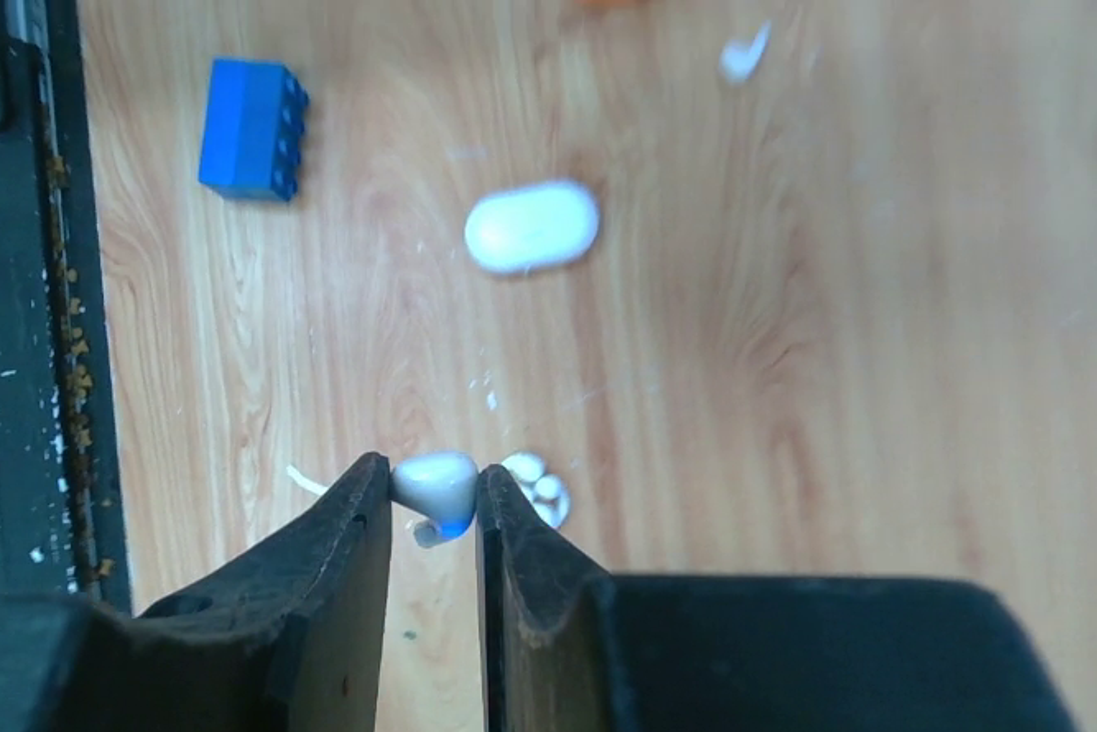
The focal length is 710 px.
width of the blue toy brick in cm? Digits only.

4.8

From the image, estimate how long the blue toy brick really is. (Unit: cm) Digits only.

6.8

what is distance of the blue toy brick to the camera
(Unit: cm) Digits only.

35.7

